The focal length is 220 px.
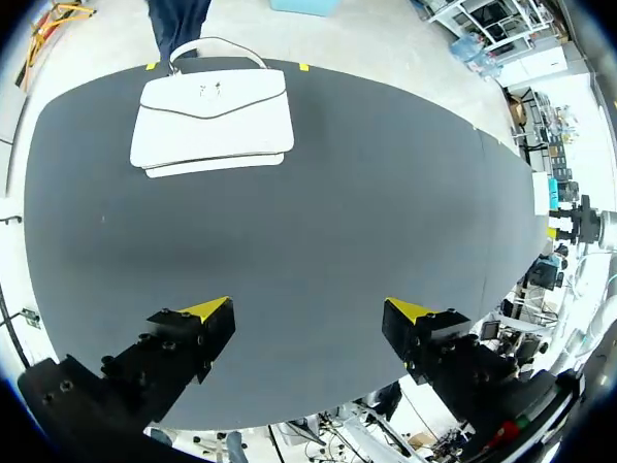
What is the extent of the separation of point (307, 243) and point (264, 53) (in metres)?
1.374

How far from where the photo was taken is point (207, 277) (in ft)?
0.916

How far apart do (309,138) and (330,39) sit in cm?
159.4

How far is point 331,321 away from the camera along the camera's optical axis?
350 millimetres

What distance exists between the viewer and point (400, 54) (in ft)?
4.838

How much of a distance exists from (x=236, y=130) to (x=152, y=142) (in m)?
0.103

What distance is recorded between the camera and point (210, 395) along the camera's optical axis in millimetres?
281

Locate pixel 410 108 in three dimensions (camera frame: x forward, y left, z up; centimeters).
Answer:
(39.2, -22.6, 27.1)

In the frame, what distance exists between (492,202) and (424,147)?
1.364 ft

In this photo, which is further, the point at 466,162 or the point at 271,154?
the point at 466,162

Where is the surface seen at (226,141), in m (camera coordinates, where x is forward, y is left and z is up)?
(0.218, 0.092, 0.100)

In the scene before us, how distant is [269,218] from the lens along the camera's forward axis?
12.04 inches

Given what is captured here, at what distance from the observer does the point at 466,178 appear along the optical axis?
0.476 metres

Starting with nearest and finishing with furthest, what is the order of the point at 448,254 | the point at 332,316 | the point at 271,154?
1. the point at 271,154
2. the point at 332,316
3. the point at 448,254

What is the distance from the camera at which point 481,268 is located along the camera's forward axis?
1.759ft

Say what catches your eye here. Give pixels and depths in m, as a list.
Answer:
- white bag (213, 121): 0.210 m

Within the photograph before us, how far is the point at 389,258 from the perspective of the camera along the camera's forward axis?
384mm

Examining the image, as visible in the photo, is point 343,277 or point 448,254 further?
point 448,254
